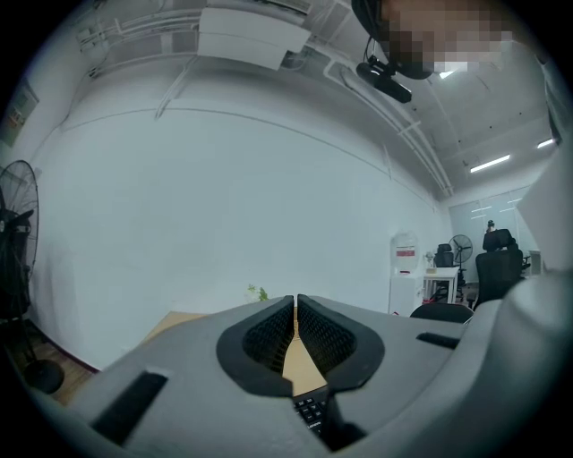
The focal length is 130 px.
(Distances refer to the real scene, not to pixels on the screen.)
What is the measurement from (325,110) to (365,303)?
212.7 cm

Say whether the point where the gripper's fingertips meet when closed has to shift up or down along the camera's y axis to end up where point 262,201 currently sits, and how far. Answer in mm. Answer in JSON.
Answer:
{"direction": "up", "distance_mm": 224}

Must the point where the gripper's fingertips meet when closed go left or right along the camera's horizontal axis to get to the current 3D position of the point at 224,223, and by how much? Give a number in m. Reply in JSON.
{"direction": "left", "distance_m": 0.379}

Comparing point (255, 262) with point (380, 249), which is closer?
point (255, 262)

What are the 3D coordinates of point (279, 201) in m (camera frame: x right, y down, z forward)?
(-0.067, -0.179, 0.869)

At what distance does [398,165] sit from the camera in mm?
1814

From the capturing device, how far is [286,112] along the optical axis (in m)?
1.049

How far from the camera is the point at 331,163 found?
112.6 cm

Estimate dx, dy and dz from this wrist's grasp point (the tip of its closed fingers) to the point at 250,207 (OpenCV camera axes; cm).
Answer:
(-24.8, -18.0, 68.0)

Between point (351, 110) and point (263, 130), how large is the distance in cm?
167.5

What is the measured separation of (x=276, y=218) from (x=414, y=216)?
2252 mm

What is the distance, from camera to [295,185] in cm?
93.8

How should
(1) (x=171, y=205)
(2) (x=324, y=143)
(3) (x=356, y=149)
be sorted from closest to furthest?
(1) (x=171, y=205) → (2) (x=324, y=143) → (3) (x=356, y=149)

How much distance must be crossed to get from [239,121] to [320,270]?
128.2 centimetres

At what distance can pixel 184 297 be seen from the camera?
567 millimetres

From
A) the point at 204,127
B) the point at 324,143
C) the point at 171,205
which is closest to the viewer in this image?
the point at 171,205

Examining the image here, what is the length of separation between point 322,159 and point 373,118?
1911 millimetres

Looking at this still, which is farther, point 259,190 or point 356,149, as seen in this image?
point 356,149

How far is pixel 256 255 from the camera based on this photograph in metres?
0.760

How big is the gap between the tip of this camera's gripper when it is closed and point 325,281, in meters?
0.884

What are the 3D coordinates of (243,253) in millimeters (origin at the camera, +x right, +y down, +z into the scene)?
(-260, 139, 734)

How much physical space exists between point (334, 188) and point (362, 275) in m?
0.786

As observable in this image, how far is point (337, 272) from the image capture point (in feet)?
3.123

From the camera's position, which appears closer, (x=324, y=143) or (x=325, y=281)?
(x=325, y=281)

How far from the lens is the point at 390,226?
4.421 ft

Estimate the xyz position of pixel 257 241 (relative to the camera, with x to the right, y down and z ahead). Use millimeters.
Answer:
(-191, 76, 774)

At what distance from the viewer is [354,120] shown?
1.520 m
